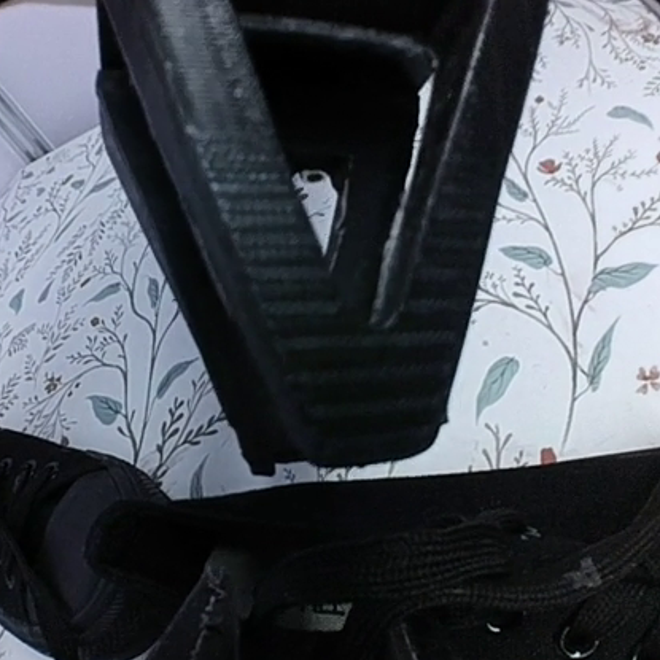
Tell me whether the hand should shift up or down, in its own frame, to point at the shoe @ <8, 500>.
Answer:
down
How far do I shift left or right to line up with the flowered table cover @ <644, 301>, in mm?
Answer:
right by 126
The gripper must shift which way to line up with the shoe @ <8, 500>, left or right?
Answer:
left
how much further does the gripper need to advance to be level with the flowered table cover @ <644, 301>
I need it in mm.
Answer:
97
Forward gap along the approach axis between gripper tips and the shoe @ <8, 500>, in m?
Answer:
0.075
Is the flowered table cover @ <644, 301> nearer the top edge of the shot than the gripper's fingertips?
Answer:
yes
